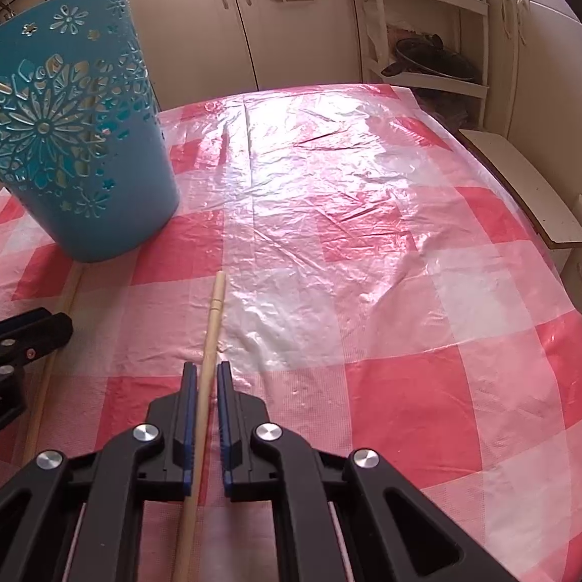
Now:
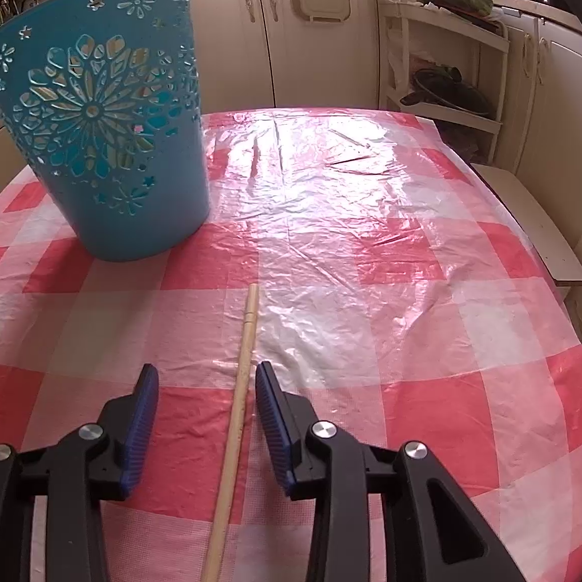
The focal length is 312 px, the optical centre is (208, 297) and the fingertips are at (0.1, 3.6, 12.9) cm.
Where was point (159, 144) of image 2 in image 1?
[112, 148]
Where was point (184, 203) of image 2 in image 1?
[149, 199]
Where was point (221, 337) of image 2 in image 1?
[186, 326]
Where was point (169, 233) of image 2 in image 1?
[138, 230]
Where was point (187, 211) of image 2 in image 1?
[154, 207]
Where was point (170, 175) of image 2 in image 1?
[130, 175]
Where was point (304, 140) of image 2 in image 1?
[273, 122]
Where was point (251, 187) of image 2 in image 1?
[218, 175]
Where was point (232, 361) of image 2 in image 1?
[196, 348]
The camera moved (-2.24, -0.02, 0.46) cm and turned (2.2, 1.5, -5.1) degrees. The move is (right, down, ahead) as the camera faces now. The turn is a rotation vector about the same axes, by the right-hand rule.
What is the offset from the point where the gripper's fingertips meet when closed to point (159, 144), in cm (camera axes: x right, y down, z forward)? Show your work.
Match in image 1: (112, 148)
Lens distortion: too large to triangulate
Depth by eye ≈ 14.2 cm
Right of the camera ≈ -2.5 cm
Down from the camera ≈ -7.7 cm
Offset = (right, down, depth) - fingertips = (-2.5, -7.7, 14.2) - (0.1, 3.6, 12.9) = (-2.6, -11.3, 1.3) cm
Would closing now pinch that exact spot? no
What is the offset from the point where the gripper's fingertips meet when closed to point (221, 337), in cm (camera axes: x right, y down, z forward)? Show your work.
Match in image 1: (186, 326)
Lens distortion: small
Corrected for the turn = (186, 326) rotated by (-2.2, -1.5, 5.1) degrees = (175, 336)
Parallax in x = 175 - 221 = -46 px
Pixels from centre = 175 - 208 = -33 px
Depth = (focal length × move right - pixels from centre × move ahead) / parallax = (312 × (-2.24) - (-33) × 0.46) / (-46) = (-698.88 - (-15.18)) / (-46) = -683.7 / (-46) = 14.9 cm
Right of the camera = (x - centre x) × depth / focal length = (221 - 208) × 14.9 / 312 = 0.6 cm
Down from the camera = (y - centre y) × depth / focal length = (337 - 297) × 14.9 / 312 = 1.9 cm
Offset = (right, down, depth) - fingertips = (0.6, 1.9, 14.9) - (0.1, 3.6, 12.9) = (0.5, -1.7, 2.0) cm
Would closing now pinch that exact spot? no
